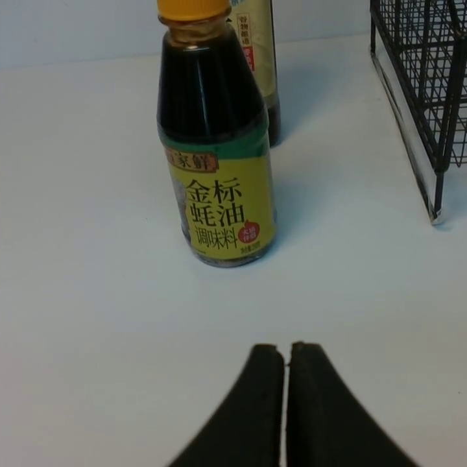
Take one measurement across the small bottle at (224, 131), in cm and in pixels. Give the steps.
Real size ≈ 5.4 cm
Endpoints: (159, 136), (267, 128)
Apparent size = √((267 − 159)² + (136 − 128)²) = 108 px
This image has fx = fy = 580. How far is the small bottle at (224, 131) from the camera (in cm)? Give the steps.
Distance from the camera = focal length × real size / apparent size = 580 × 5.4 / 108 = 29.0 cm
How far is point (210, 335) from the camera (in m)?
0.303
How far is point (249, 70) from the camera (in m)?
0.286
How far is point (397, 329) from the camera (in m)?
0.299
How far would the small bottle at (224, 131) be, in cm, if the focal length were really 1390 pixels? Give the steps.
Distance from the camera = focal length × real size / apparent size = 1390 × 5.4 / 108 = 69.5 cm
